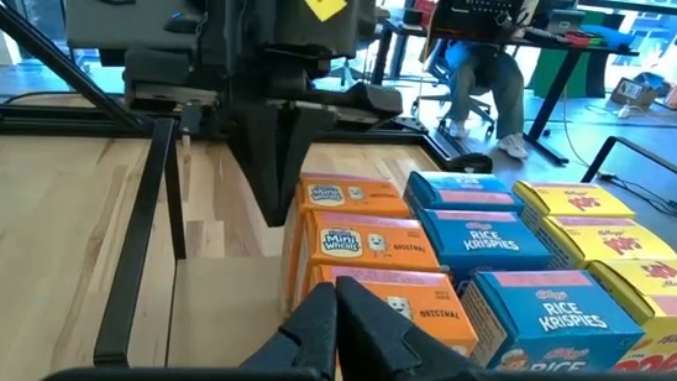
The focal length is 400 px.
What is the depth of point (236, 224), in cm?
49.6
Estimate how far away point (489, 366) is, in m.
0.199
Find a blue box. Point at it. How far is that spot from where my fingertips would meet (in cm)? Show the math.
Where the fingertips would meet: at (337, 292), depth ≈ 10.9 cm
Blue box: at (444, 191), depth ≈ 27.6 cm
Forward = object depth - fingertip depth = 27.6 - 10.9 = 16.7 cm
Right of the fingertips ≈ 8.9 cm
Down from the fingertips ≈ -4.1 cm
Distance = √(forward² + right² + down²) = √(16.7² + 8.9² + (-4.1)²) = 19.4 cm
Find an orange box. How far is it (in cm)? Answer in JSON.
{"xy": [342, 193], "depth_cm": 26.1}
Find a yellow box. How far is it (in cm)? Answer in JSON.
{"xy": [583, 240], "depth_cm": 24.6}
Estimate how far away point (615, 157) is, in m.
3.146
